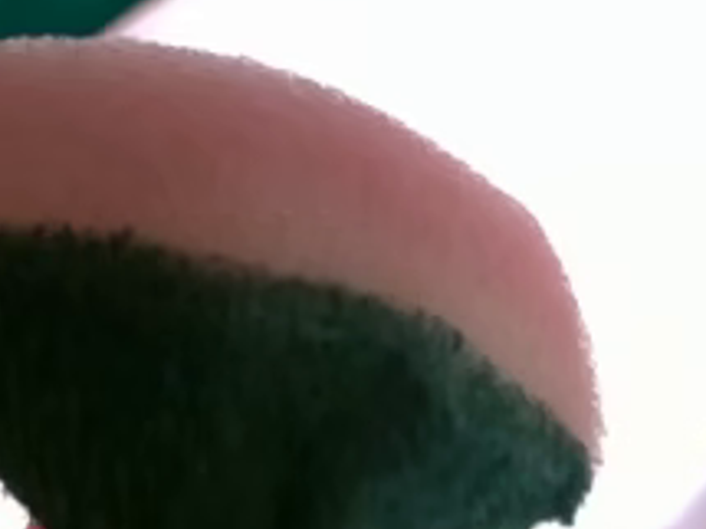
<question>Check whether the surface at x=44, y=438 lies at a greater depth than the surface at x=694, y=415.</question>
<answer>No</answer>
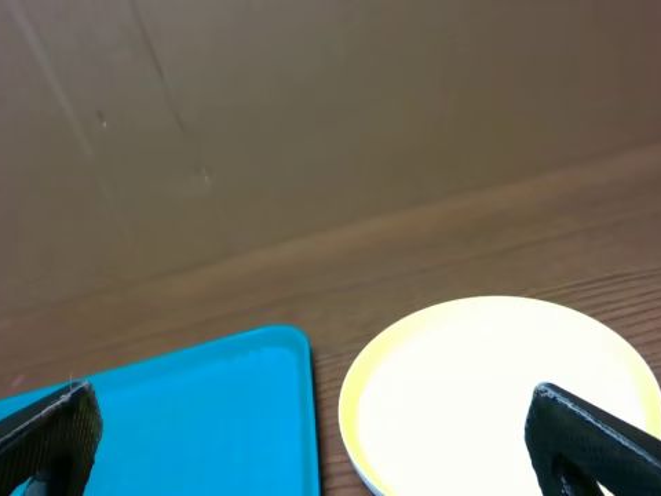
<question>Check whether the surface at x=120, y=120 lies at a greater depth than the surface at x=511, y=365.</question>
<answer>Yes</answer>
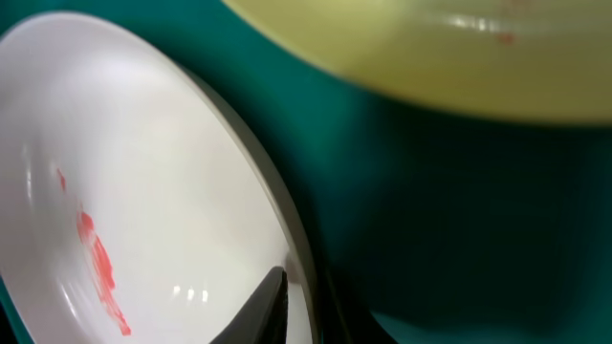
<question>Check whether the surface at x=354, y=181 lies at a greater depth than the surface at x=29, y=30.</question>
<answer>No</answer>
